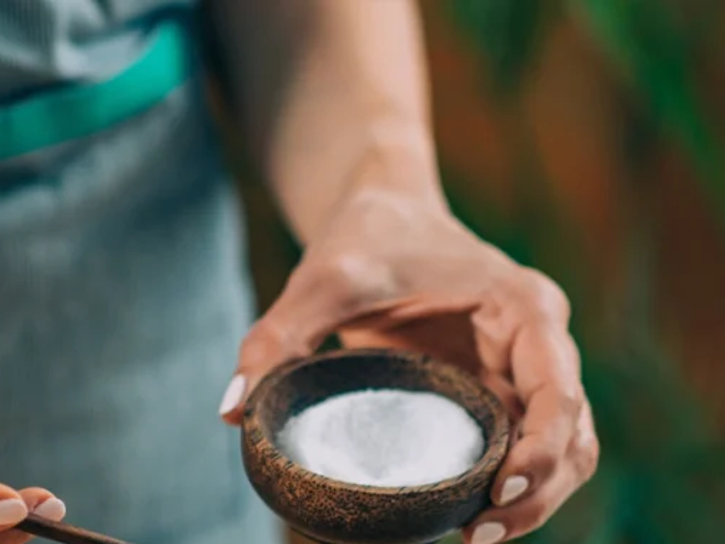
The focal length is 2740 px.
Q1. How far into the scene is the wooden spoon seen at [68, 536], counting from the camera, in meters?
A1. 0.799 m

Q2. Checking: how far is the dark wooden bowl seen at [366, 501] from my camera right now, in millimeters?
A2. 890 mm

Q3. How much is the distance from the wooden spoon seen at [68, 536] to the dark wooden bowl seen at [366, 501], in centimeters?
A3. 12.5 cm

